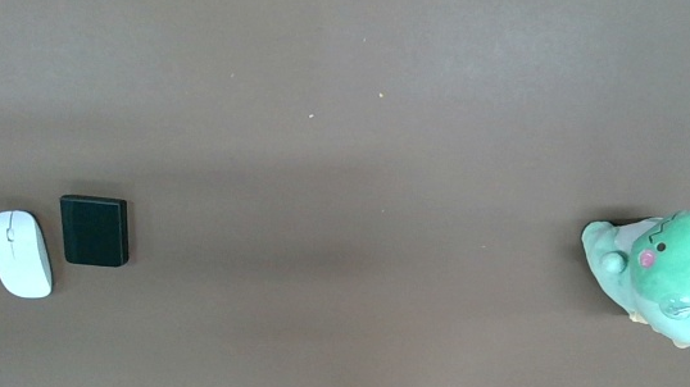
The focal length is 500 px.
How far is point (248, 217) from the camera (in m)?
0.601
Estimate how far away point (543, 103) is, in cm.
56.1
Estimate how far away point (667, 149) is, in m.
0.572
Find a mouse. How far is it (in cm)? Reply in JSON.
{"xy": [18, 242], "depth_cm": 59.2}
